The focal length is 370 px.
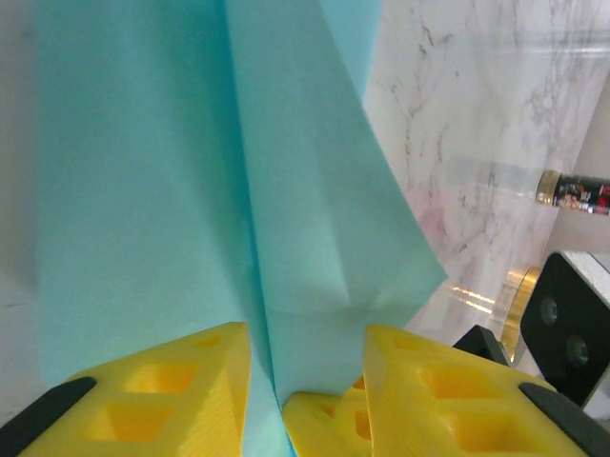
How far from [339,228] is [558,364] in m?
0.101

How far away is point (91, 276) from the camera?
0.257ft

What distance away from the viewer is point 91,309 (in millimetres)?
80

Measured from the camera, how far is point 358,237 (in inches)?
3.85

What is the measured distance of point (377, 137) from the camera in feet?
0.475

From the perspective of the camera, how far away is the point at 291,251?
0.102m

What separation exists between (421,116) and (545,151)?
303 mm

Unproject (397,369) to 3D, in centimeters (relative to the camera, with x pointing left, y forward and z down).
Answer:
(-1.7, 6.8, 2.6)

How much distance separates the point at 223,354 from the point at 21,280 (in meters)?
0.040

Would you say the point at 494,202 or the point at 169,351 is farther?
the point at 494,202

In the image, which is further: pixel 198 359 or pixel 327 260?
pixel 327 260

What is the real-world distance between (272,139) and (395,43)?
7.8cm

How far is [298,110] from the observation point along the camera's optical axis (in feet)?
0.277

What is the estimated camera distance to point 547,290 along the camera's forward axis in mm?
138

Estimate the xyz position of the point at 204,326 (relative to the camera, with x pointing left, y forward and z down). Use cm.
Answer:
(2.8, 10.5, 2.8)

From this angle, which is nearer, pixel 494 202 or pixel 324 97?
pixel 324 97

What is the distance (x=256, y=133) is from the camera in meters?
0.089
